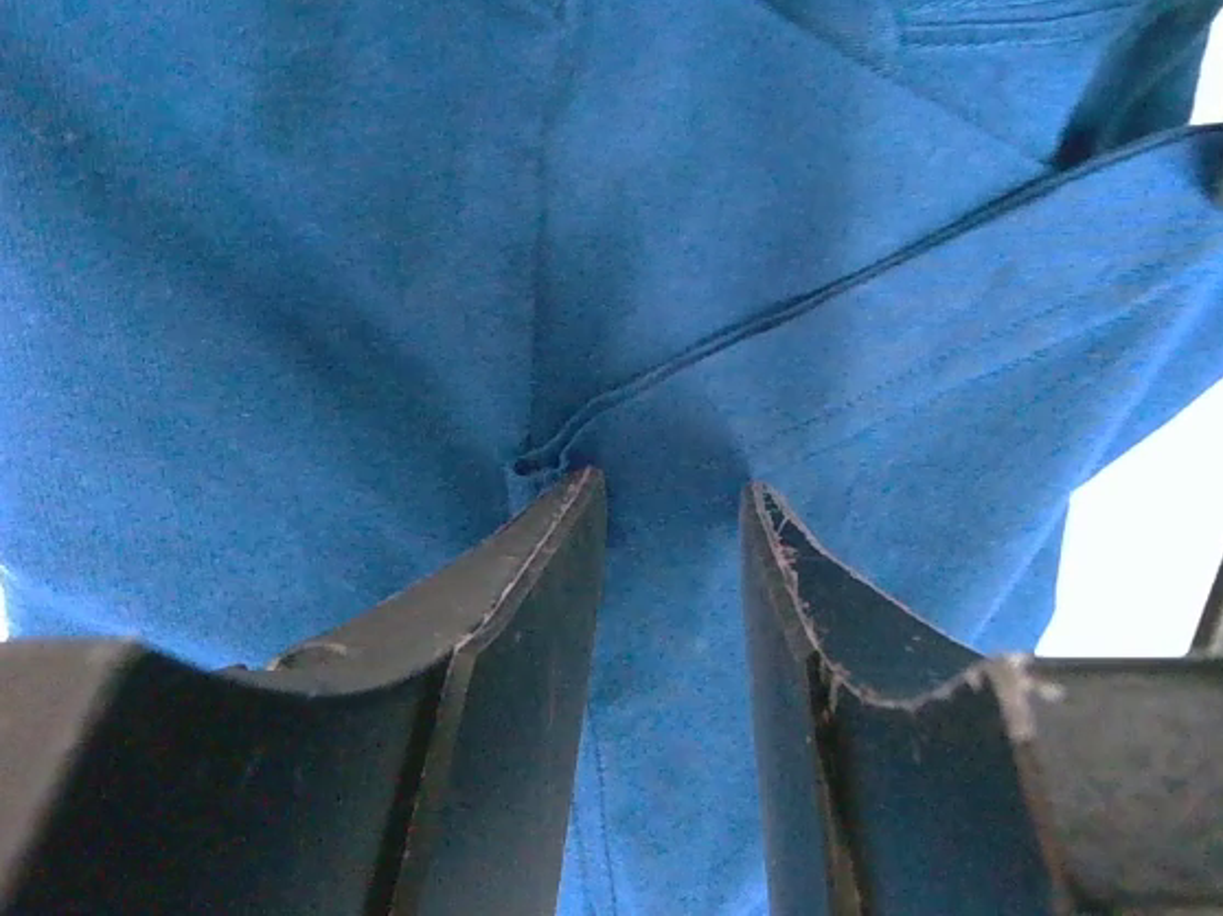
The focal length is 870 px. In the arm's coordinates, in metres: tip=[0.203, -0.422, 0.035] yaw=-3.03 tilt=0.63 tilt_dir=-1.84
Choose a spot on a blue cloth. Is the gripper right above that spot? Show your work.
Blue cloth: pixel (441, 187)
Where the gripper would land: (660, 485)
Gap right in the image ~ -0.033 m
Gap up in the image ~ 0.052 m
Image right, in the arm's axes = (cos(yaw), sin(yaw)) = (cos(-3.03), sin(-3.03)) = (-0.994, -0.111)
Image up, in the arm's axes = (-sin(yaw), cos(yaw)) = (0.111, -0.994)
Move = gap right * image right + gap up * image up = -0.033 * (-0.994, -0.111) + 0.052 * (0.111, -0.994) = (0.039, -0.048) m
Goal = tip + move = (0.203, -0.422) + (0.039, -0.048) = (0.242, -0.470) m
Distance to move = sqrt(0.039**2 + (-0.048)**2) = 0.062 m
Lined up (within 0.02 m)? 0.062 >= 0.02, so no
